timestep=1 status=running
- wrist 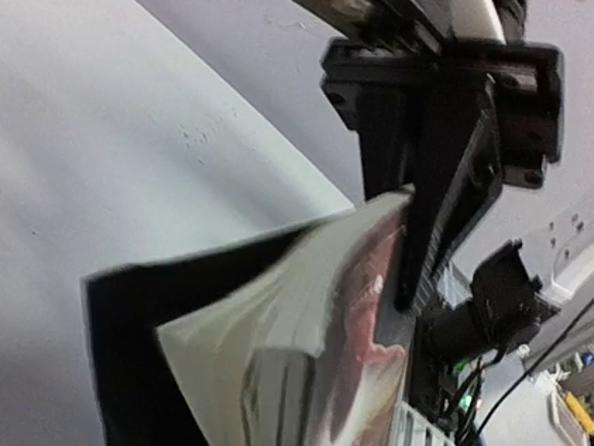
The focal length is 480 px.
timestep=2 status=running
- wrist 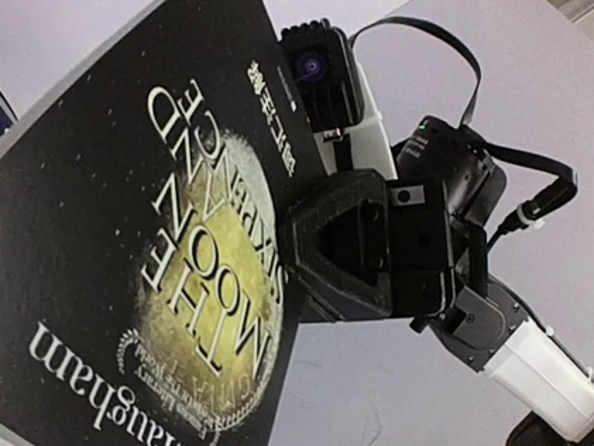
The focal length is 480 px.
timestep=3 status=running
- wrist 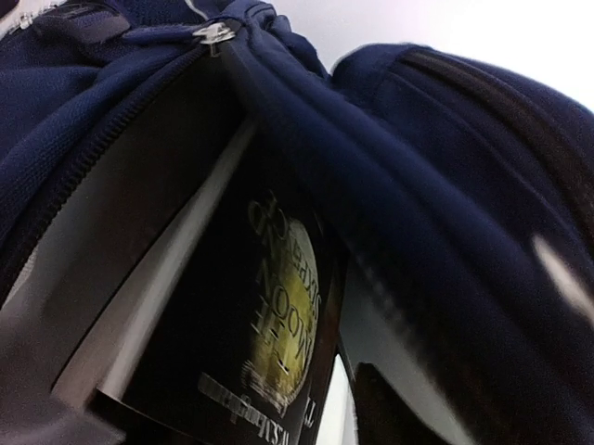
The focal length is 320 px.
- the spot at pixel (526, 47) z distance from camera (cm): 28.3
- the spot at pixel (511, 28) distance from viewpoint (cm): 27.0
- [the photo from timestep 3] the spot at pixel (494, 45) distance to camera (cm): 29.8
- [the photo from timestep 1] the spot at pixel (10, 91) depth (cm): 31.8
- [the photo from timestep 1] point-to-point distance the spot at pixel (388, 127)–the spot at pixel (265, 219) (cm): 28.7
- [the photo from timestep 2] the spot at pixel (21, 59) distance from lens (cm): 54.7
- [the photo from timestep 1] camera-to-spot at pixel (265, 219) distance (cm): 45.5
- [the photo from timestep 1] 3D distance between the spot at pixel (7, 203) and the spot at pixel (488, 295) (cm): 41.9
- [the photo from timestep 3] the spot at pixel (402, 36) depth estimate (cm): 32.3
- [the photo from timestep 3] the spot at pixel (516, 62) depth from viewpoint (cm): 30.5
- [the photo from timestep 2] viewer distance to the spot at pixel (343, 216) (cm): 20.6
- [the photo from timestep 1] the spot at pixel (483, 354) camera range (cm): 47.3
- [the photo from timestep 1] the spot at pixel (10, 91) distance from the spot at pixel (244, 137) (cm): 26.4
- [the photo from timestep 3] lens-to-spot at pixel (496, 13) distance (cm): 26.2
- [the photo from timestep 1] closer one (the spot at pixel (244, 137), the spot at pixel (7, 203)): spot at pixel (7, 203)
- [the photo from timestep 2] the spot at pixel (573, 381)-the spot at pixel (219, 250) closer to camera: spot at pixel (219, 250)
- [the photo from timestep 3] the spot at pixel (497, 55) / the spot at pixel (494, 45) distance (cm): 1.5
